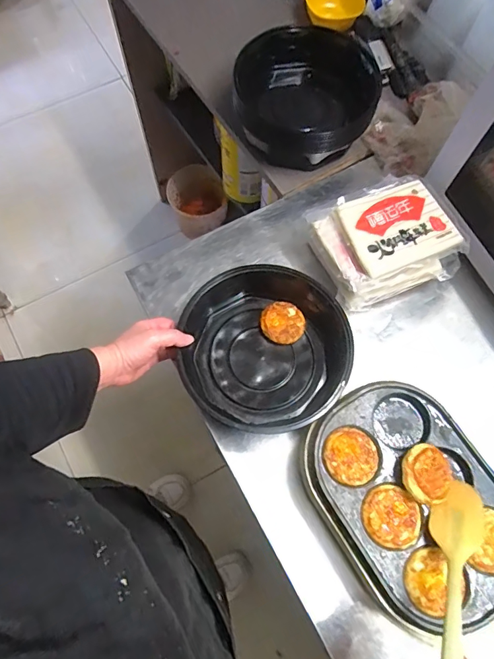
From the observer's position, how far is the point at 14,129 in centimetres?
178.9

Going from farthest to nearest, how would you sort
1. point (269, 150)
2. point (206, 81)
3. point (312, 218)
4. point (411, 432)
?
point (206, 81) > point (269, 150) > point (312, 218) > point (411, 432)

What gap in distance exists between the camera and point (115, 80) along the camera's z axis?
1918 mm

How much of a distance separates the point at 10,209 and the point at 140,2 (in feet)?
3.426

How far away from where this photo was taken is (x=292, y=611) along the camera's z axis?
117.1 cm

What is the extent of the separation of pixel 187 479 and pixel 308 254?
860 millimetres

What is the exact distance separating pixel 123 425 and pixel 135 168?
1023 millimetres

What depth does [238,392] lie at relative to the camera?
1.941ft

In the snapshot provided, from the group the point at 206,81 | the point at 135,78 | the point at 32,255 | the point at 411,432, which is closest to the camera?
the point at 411,432

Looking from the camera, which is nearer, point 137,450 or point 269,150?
point 269,150

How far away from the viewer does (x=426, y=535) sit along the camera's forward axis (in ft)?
1.618

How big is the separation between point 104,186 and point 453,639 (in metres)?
1.744

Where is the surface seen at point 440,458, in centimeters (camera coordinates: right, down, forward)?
(22.4, 14.9, 50.6)

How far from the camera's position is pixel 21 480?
10.47 inches

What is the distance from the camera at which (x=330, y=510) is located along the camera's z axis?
49.2 centimetres

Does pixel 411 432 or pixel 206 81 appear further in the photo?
pixel 206 81

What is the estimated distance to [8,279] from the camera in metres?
1.582

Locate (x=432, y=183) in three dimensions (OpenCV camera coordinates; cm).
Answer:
(27.6, -21.8, 65.1)

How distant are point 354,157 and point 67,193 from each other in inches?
52.30

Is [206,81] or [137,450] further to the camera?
[137,450]

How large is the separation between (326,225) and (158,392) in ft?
2.930

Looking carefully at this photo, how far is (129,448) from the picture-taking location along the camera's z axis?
1.312 metres

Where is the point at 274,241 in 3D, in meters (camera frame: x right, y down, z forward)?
(0.043, -0.140, 0.692)
